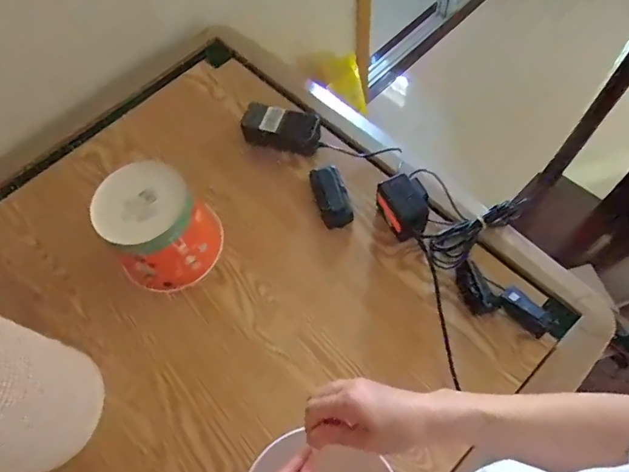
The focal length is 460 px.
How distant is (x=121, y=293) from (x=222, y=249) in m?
0.167

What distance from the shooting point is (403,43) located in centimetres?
256.4

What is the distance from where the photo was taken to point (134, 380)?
65.4cm

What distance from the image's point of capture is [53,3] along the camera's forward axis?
2.640 feet

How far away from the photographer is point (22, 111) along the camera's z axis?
2.745 ft

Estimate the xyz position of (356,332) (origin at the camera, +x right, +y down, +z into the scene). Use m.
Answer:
(0.061, 0.141, 0.674)

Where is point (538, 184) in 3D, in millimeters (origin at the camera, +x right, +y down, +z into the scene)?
(614, -142, 1270)

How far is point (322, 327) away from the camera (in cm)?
67.5

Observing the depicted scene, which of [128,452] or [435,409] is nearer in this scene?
[435,409]

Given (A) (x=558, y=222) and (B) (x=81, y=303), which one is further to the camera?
(A) (x=558, y=222)

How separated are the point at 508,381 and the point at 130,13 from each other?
2.896 ft

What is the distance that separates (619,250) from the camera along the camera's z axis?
1.274 metres

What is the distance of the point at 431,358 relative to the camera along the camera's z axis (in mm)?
641

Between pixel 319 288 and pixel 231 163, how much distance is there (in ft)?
0.882

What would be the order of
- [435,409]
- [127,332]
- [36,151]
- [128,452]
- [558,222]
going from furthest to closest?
[558,222] → [36,151] → [127,332] → [128,452] → [435,409]

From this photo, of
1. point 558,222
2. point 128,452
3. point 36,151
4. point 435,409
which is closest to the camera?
point 435,409

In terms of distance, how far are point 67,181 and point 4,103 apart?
17.9 centimetres

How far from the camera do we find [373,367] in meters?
0.643

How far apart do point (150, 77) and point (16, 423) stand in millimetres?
640

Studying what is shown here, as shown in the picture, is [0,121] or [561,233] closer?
[0,121]

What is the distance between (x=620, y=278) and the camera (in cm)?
128.5

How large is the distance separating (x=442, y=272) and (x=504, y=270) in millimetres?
91

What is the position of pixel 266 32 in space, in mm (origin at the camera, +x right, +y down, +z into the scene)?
(-131, -555, 1262)
